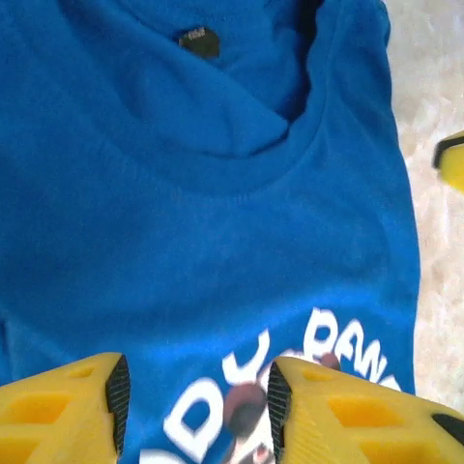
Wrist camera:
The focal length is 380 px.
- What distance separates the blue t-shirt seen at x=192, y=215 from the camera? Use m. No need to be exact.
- 0.16 m
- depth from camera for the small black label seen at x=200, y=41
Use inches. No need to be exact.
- 6 in
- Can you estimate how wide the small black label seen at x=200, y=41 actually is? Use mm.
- 12 mm
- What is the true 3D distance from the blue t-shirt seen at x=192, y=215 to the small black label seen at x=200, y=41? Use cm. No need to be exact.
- 7 cm
